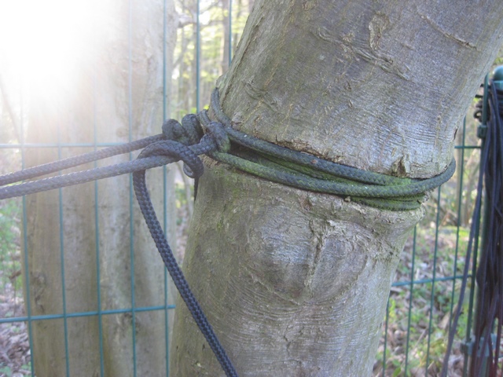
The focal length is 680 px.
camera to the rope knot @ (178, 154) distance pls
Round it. about 23 inches
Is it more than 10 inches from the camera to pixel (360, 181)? yep
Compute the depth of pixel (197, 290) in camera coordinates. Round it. about 24 inches
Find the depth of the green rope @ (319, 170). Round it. about 22 inches
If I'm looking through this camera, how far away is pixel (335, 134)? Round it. about 22 inches
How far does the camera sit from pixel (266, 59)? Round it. about 22 inches
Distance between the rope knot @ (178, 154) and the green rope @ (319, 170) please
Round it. about 5 inches
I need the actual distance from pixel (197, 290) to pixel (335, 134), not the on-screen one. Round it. about 7 inches
